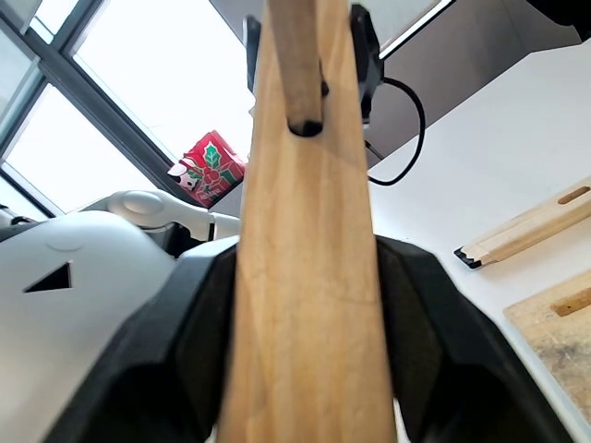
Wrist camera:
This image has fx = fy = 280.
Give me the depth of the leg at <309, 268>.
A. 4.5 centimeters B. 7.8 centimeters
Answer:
B. 7.8 centimeters
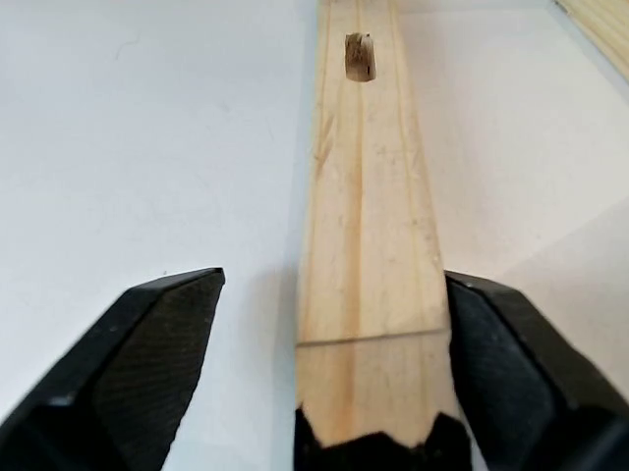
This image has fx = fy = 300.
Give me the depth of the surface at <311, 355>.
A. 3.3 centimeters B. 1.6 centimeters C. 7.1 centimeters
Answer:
C. 7.1 centimeters
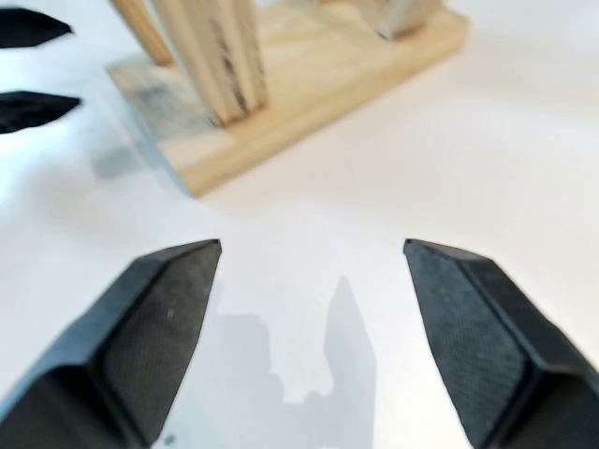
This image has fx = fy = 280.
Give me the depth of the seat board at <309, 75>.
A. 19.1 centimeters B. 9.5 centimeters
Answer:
A. 19.1 centimeters
